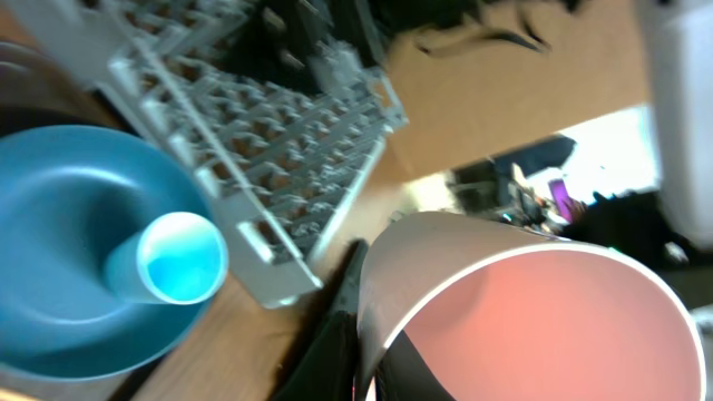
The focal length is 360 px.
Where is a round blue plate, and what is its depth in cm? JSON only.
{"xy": [90, 183], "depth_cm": 32.4}
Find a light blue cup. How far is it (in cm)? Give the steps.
Position in the image: (167, 266)
Opposite edges: (107, 258), (226, 258)
Size in pixels = 226 - 107 = 119 px
Actual size ~ 10.2 cm
Distance = focal length * actual size / size in pixels = 360 * 10.2 / 119 = 30.9 cm
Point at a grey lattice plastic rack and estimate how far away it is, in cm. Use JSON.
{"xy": [279, 149], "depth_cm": 54.1}
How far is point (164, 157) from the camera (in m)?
0.345
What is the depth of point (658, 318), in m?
0.088
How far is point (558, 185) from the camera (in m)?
3.302
